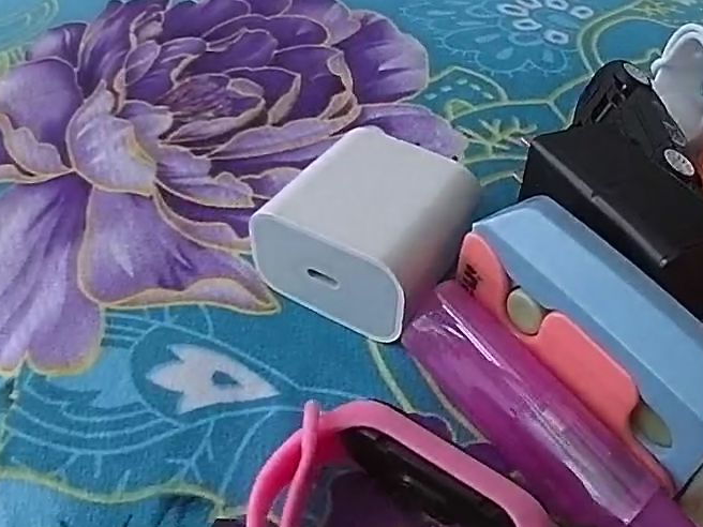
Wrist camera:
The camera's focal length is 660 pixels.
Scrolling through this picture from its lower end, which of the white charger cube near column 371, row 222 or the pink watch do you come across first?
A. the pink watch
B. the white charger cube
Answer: A. the pink watch
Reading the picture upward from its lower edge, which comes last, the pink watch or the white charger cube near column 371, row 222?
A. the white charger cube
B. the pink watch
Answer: A. the white charger cube
